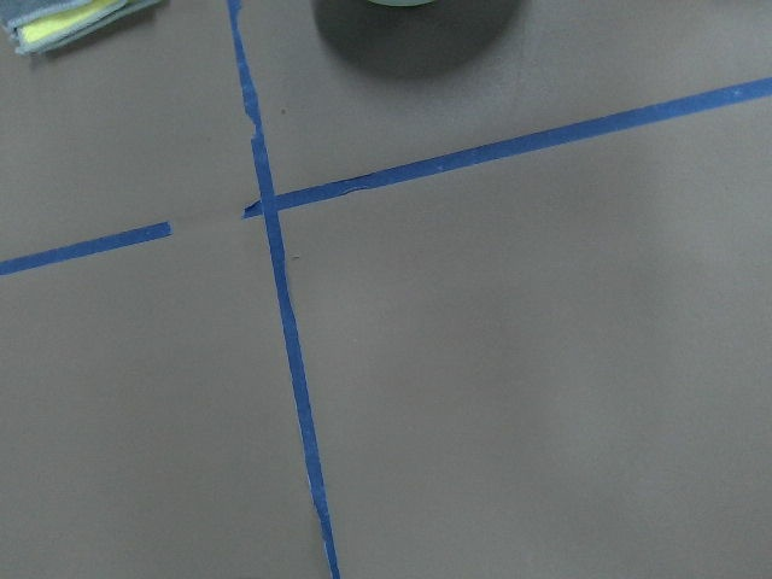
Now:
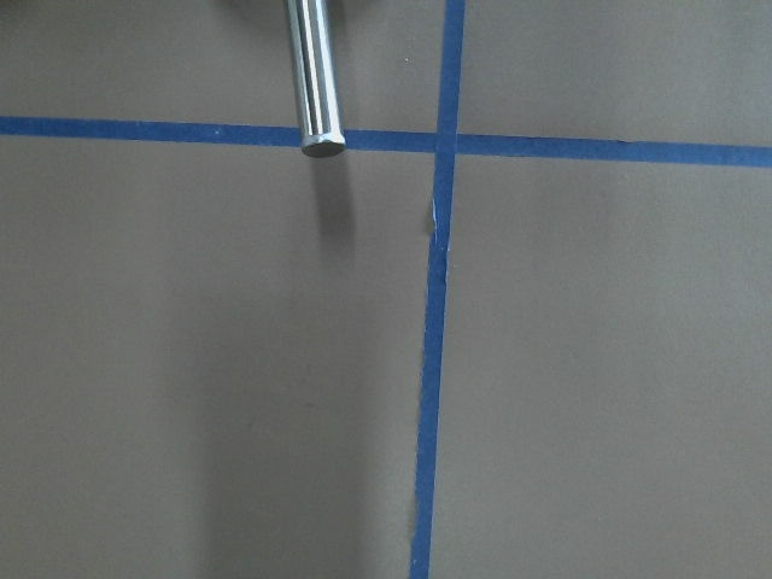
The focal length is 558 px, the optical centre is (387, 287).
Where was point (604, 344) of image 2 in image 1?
out of view
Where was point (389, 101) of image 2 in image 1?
out of view
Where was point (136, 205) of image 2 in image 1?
[670, 179]
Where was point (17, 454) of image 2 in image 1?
[608, 434]
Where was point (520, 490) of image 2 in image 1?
out of view
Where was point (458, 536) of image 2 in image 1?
out of view
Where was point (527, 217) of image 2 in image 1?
out of view
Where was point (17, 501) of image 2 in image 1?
[619, 478]
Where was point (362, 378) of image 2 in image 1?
out of view
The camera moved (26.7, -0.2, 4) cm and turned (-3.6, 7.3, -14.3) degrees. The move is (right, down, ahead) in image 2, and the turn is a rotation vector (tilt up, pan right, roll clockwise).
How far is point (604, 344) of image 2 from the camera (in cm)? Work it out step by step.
In image 1: out of view, so can't triangulate
Estimated depth ≈ 28.2 cm
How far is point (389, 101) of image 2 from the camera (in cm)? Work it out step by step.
In image 1: out of view, so can't triangulate
Estimated depth ≈ 28.5 cm
